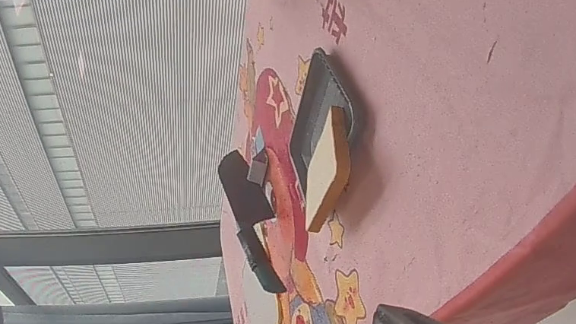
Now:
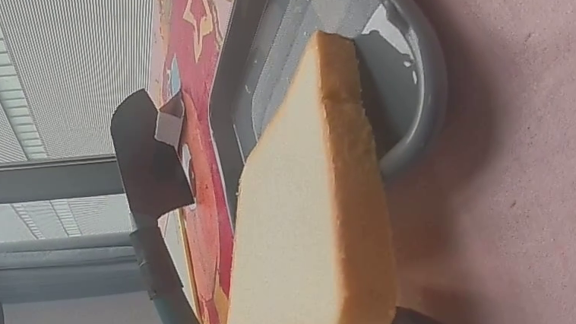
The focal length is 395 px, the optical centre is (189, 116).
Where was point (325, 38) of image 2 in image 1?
[333, 107]
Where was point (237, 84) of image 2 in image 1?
[302, 132]
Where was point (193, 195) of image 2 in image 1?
[273, 211]
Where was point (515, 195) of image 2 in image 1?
[378, 139]
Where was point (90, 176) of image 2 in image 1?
[157, 242]
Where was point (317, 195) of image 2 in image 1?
[331, 149]
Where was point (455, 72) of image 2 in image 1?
[365, 113]
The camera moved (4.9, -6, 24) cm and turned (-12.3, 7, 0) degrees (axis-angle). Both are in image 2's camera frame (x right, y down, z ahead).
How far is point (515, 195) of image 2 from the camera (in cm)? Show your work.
Match in image 1: (378, 139)
Lens distortion: too large to triangulate
Depth by eye ≈ 6.0 cm
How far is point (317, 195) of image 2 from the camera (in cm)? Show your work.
Match in image 1: (331, 149)
Lens distortion: small
With the camera's turn undone = (331, 149) rotated by (12.3, -7, 0) degrees = (279, 64)
Disparity in y = 64 - 195 = -131 px
Pixels from centre = 64 - 116 = -52 px
Depth = (focal length * move down - pixels from centre * move ahead) / disparity = (395 * (-6) - (-52) * 24) / (-131) = (-2370 - (-1248)) / (-131) = -1122 / (-131) = 8.6 cm
